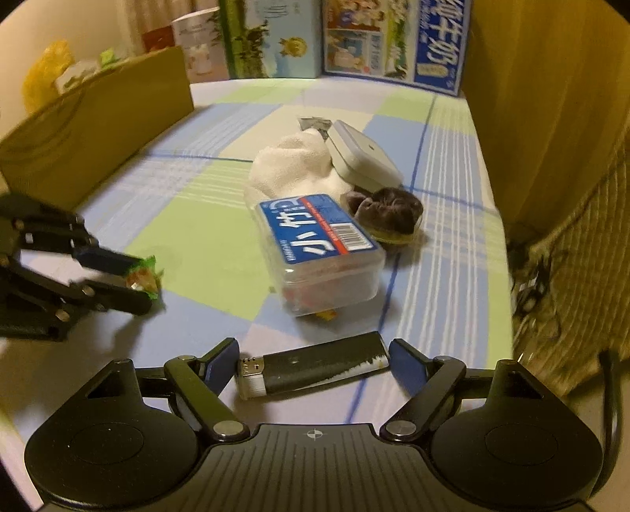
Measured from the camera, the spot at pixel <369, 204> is 19.1 cm away.
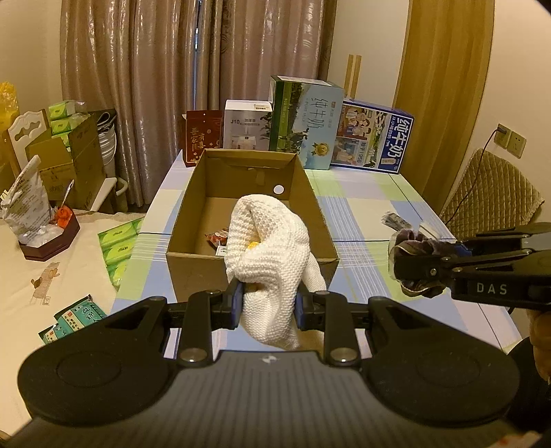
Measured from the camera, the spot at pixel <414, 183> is 102.6 cm away.
